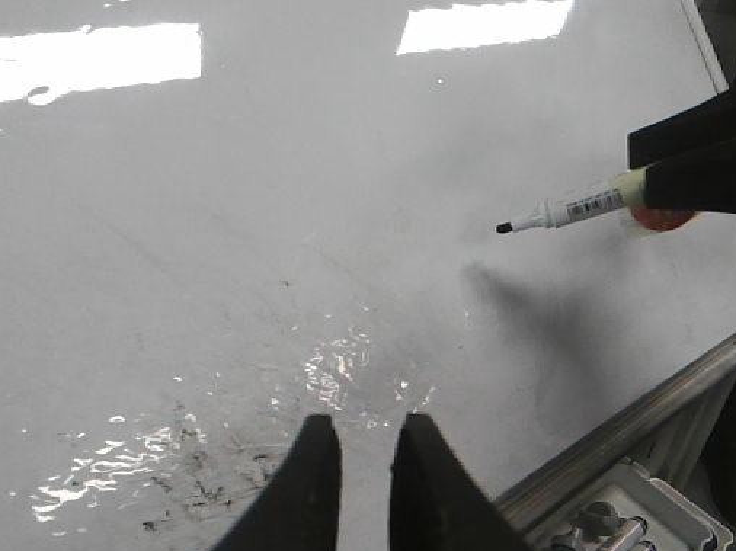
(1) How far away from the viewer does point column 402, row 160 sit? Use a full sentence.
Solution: The z-distance from the camera to point column 402, row 160 is 34.9 cm.
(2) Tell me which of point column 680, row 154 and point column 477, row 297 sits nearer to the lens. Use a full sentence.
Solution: Between point column 680, row 154 and point column 477, row 297, the one closer to the camera is point column 680, row 154.
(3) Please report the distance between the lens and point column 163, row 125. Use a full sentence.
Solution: The camera sees point column 163, row 125 at a depth of 27.3 cm.
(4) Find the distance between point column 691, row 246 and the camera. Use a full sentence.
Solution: The camera's distance to point column 691, row 246 comes out to 49.3 cm.
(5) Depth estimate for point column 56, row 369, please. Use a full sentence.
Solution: The distance between the lens and point column 56, row 369 is 23.2 cm.
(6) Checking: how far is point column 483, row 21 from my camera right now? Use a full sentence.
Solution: Point column 483, row 21 has a depth from the camera of 40.6 cm.
